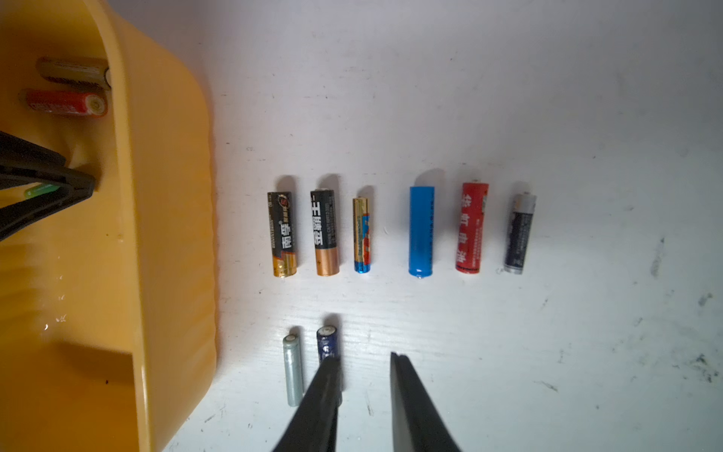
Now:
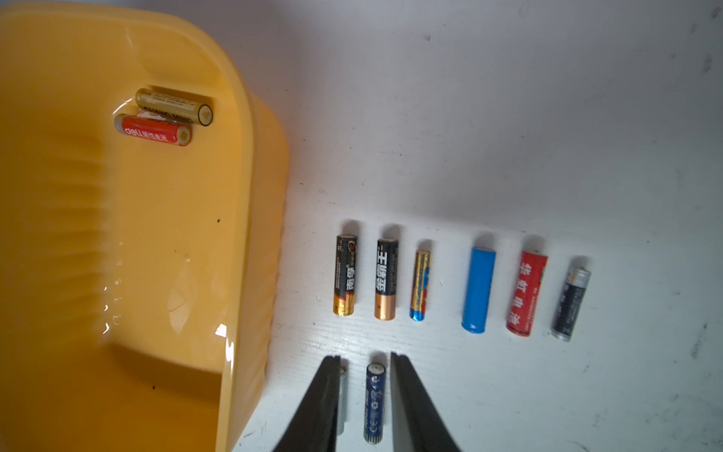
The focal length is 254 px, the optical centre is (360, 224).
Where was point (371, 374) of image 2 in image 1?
[320, 336]
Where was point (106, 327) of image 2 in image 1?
[46, 324]
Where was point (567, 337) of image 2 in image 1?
[519, 269]
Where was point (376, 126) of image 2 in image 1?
[297, 69]
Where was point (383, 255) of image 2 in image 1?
[316, 206]
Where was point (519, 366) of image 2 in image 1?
[475, 309]
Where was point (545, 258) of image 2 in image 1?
[485, 186]
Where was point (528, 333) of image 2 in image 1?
[476, 270]
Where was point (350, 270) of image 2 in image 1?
[285, 227]
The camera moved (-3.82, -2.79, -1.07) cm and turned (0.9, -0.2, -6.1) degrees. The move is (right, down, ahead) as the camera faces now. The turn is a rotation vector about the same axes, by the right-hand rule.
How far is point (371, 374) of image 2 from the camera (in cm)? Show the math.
Match in image 1: (320, 336)
Lens distortion: small, but non-square pixels can throw off triangulation
Estimated depth ≈ 16.7 cm
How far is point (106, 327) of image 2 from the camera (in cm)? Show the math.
Match in image 1: (46, 324)
Lens distortion: small, but non-square pixels can throw off triangulation
Estimated depth ≈ 19.9 cm
